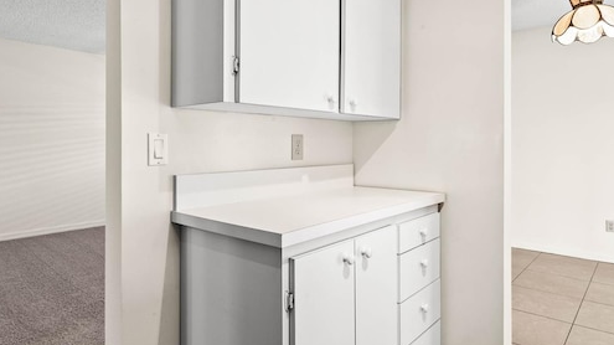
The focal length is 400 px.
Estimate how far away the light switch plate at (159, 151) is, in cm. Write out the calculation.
Edges: (157, 133), (157, 165)
Actual size: about 11.3 cm
Size in the image = 165 - 133 = 32 px
Depth = focal length * actual size / size in the image = 400 * 11.3 / 32 = 141.2 cm
